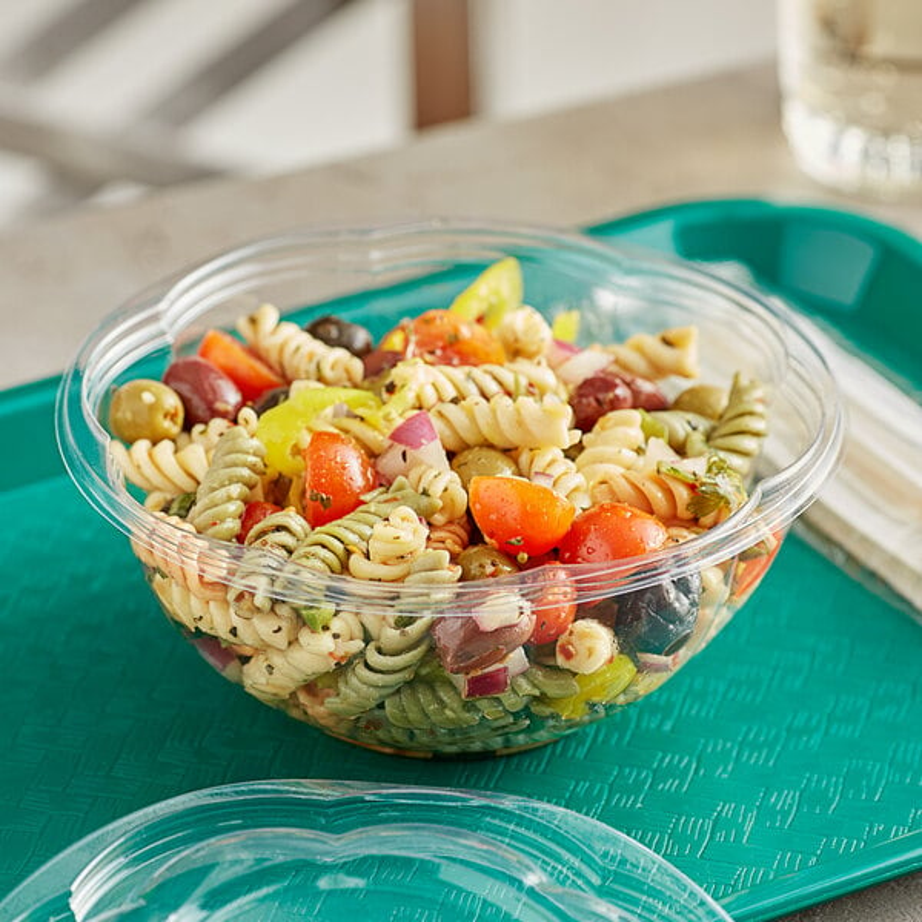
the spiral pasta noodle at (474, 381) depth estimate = 545mm.
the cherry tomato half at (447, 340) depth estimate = 572mm.
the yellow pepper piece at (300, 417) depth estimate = 542mm.
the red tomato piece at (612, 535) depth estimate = 497mm.
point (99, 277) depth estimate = 767mm.
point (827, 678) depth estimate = 565mm.
